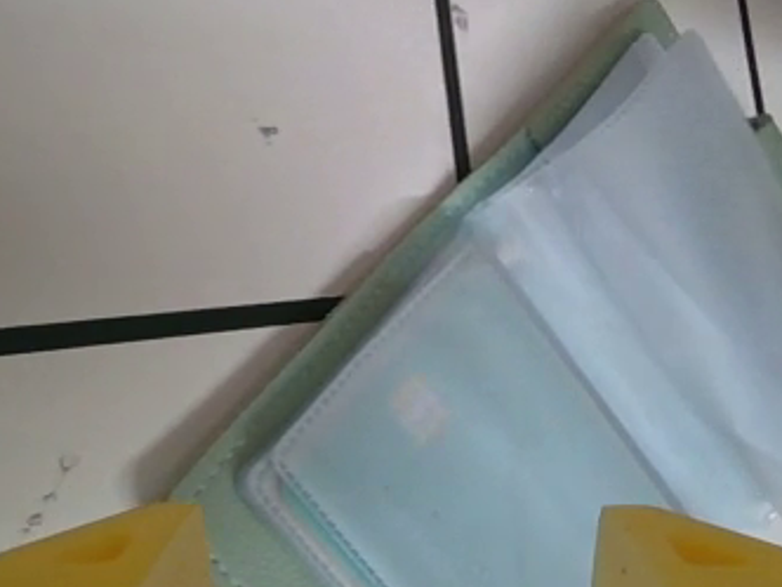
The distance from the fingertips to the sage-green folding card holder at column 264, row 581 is 62 millimeters.
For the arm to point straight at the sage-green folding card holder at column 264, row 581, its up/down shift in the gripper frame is 45 millimeters down.
